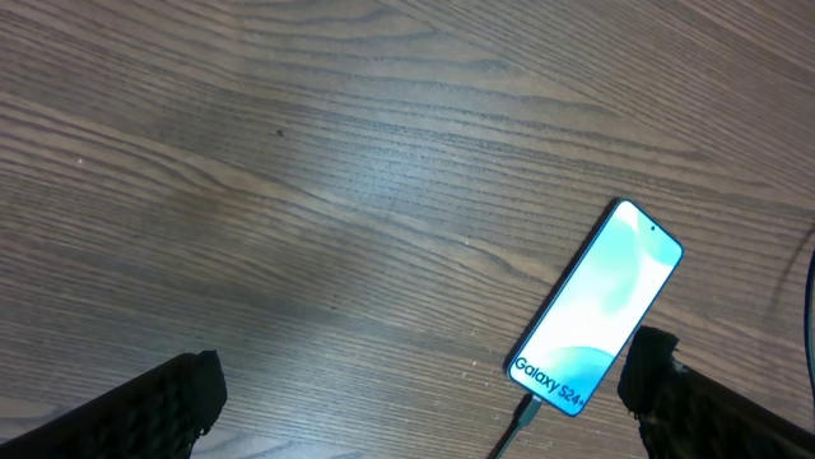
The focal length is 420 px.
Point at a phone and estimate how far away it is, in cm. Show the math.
Location: (624, 265)
Endpoints: (537, 395), (653, 219)
Size in the image = sqrt((653 - 537)^2 + (395 - 219)^2) = 211 px
Actual size: about 15.5 cm
Distance from the camera = focal length * actual size / size in the image = 420 * 15.5 / 211 = 30.9 cm
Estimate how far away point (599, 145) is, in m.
0.298
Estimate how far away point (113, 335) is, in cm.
23.7
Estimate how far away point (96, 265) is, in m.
0.231
